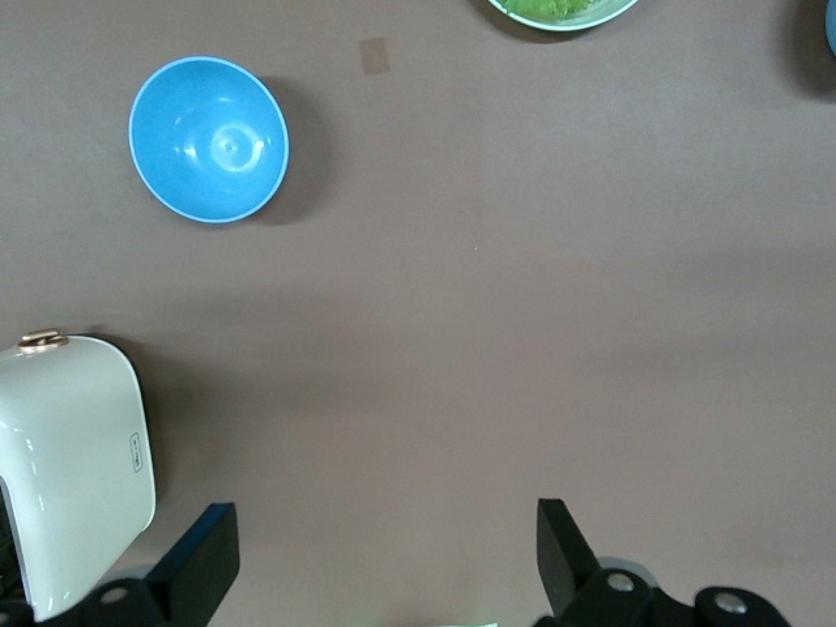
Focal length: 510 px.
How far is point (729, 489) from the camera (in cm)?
57.1
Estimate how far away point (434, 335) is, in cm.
52.5
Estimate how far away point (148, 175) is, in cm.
43.8
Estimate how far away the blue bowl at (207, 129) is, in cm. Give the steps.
Physical size ≈ 13.5 cm
Edges: (154, 194), (263, 85)
Size in pixels = sqrt((263 - 154)^2 + (194 - 85)^2) = 154 px
Depth = focal length * physical size / size in pixels = 510 * 13.5 / 154 = 44.7 cm
